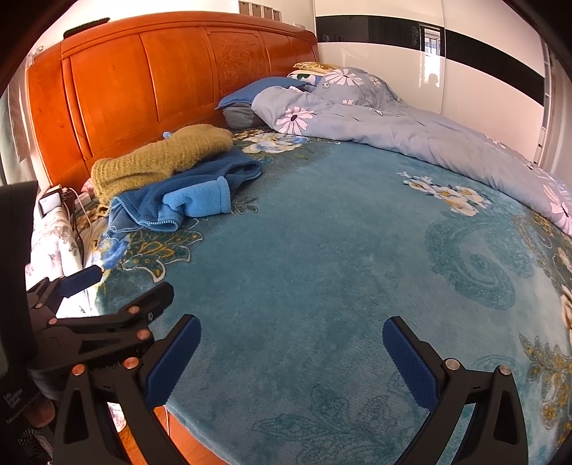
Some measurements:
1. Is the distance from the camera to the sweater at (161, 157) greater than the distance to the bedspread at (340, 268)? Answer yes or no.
Yes
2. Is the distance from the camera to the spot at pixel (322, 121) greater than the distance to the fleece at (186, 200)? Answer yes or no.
Yes
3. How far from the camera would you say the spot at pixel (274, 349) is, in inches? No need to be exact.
Maybe 7 inches.
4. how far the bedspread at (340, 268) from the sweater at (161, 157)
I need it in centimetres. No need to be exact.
Roughly 29 centimetres in a straight line.
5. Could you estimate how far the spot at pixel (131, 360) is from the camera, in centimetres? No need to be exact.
6 centimetres from the camera.
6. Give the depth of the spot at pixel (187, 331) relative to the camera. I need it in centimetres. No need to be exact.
Roughly 9 centimetres from the viewpoint.
